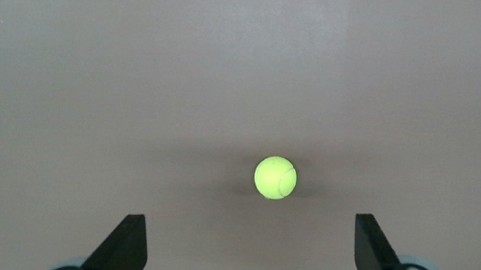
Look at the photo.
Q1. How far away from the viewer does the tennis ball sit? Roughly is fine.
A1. Roughly 53 centimetres.

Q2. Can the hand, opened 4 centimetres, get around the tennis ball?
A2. no

